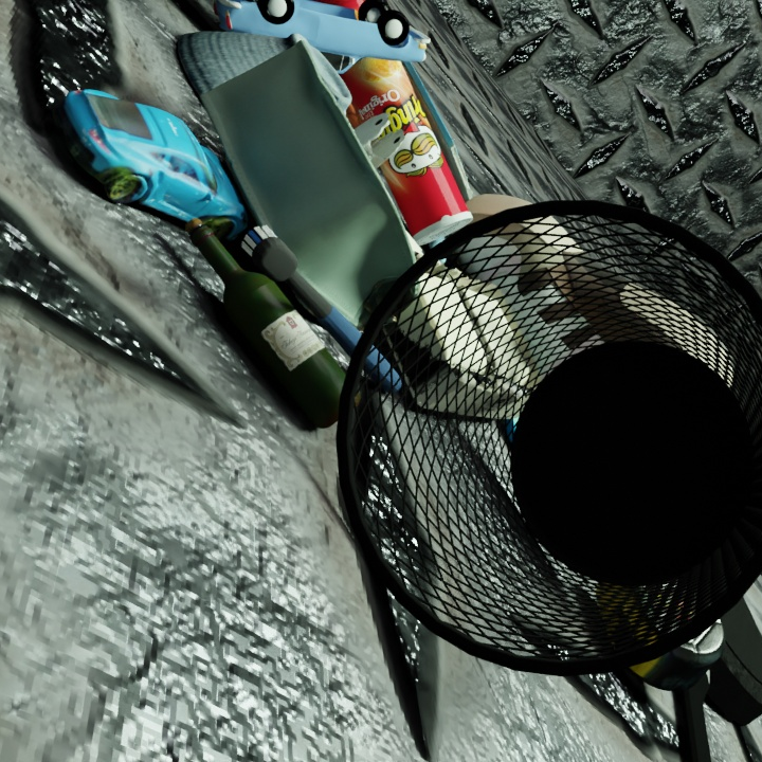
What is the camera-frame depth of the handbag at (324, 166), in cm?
50.6
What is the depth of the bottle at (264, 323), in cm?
42.0
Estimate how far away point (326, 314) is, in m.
0.441
